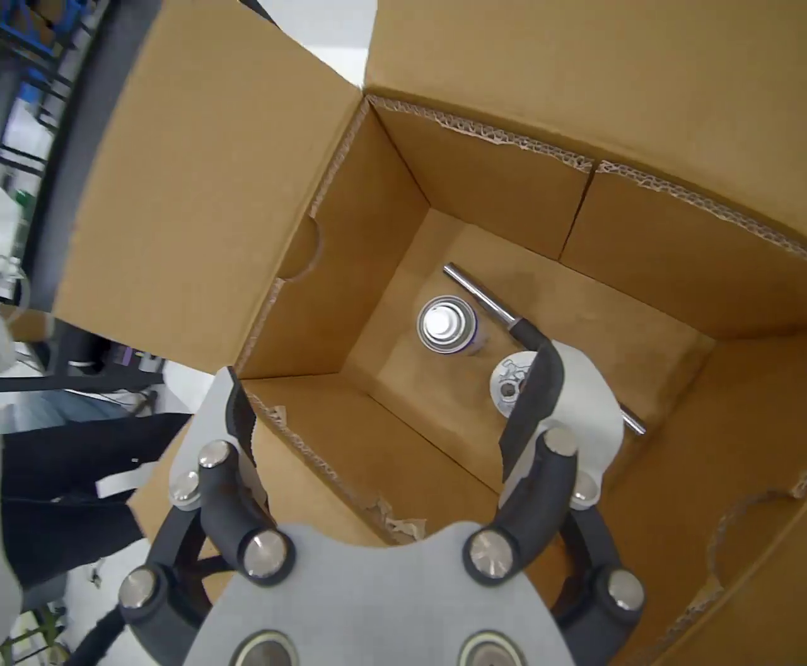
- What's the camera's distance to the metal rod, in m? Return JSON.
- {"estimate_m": 0.300}
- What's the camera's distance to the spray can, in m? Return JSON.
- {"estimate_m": 0.215}
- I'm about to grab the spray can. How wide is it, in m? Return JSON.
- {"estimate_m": 0.045}
